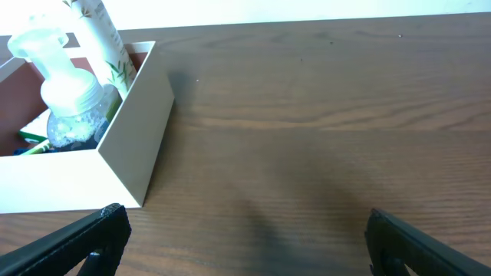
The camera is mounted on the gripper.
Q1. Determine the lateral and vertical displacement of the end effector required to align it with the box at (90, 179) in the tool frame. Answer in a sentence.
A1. Aligning the claw with the box at (90, 179) in the gripper's frame takes 13.4 centimetres left and 5.3 centimetres down.

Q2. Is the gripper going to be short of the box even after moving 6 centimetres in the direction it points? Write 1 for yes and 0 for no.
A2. 1

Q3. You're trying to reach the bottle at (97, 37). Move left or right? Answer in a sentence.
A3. The side of the gripper that the bottle at (97, 37) is on is the left.

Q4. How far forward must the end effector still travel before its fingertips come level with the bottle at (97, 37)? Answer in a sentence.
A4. Projected onto the approach axis, the distance from the fingertips to the bottle at (97, 37) comes to 21.3 centimetres.

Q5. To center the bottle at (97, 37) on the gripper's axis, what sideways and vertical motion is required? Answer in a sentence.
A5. The alignment correction needed for the bottle at (97, 37) in the tool frame is 15.8 centimetres left and 5.9 centimetres up.

